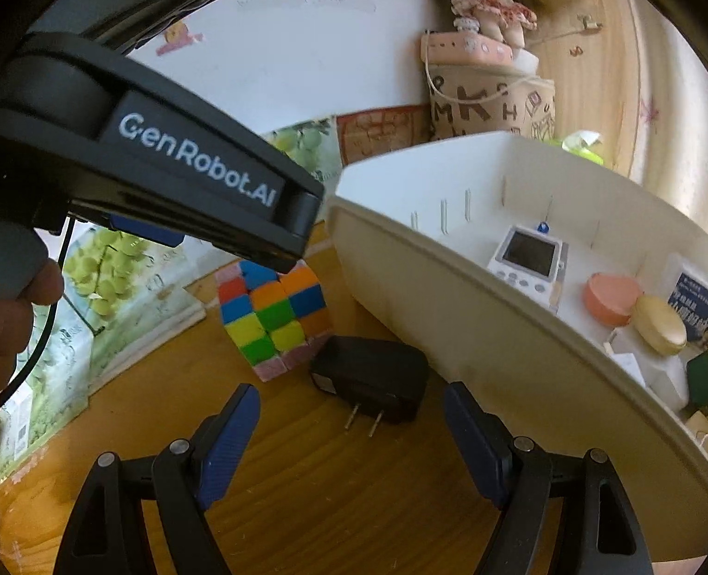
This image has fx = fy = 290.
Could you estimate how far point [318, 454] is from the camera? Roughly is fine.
Approximately 0.13 m.

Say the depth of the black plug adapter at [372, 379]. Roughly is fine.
Approximately 0.13 m.

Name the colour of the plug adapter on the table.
Black.

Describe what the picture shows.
A gripper is open over a wooden table holding a colourful puzzle cube and a black plug adapter, next to a white bin with various small items inside.

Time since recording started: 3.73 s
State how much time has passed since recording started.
3.73 s

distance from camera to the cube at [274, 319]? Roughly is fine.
Approximately 0.14 m.

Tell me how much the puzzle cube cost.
I can't tell its price from a photo.

